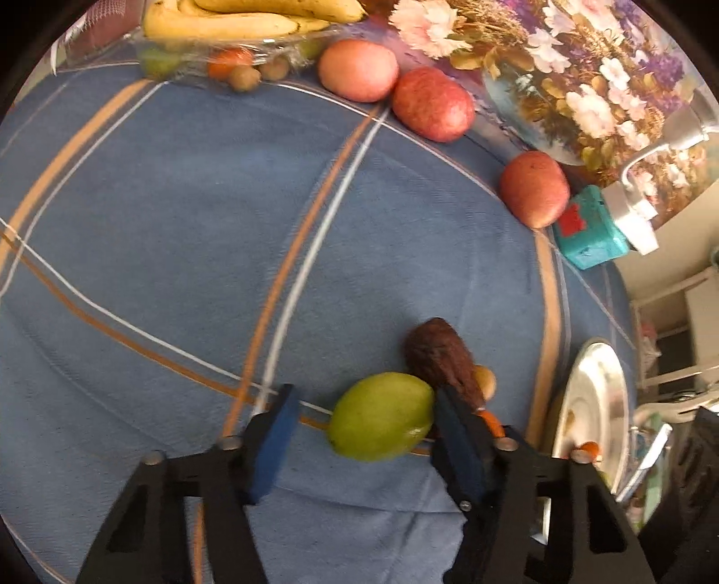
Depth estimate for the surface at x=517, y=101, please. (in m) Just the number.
0.20
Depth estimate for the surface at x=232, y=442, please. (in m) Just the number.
0.07
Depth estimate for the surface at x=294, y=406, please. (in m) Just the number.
0.10
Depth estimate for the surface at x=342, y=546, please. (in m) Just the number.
0.11
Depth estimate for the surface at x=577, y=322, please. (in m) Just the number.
0.23
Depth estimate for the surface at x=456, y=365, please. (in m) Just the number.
0.12
